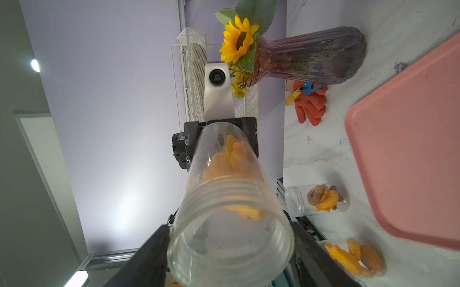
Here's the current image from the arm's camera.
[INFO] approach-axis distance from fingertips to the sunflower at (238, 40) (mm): 271
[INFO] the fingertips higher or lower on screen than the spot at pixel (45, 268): higher
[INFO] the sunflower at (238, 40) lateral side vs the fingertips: right
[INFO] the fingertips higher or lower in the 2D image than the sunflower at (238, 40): lower
